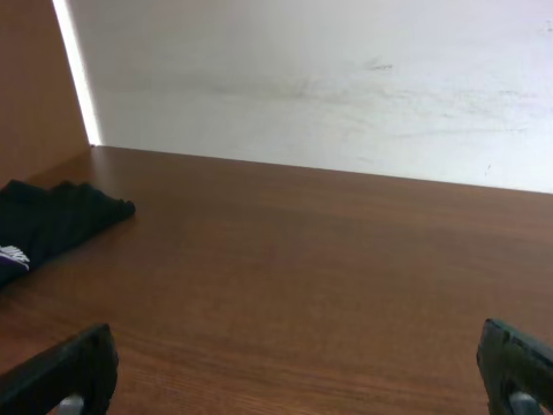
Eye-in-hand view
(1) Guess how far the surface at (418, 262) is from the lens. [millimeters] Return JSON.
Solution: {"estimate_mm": 405}
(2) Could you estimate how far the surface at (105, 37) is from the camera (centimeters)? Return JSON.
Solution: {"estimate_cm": 64.0}
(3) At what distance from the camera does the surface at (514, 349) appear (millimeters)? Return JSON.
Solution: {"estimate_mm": 77}
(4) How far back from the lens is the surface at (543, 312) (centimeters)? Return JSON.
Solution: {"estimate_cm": 33.2}
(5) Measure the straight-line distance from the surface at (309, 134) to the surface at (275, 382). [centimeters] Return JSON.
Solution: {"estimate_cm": 42.3}
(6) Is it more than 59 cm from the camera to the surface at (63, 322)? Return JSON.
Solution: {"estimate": false}
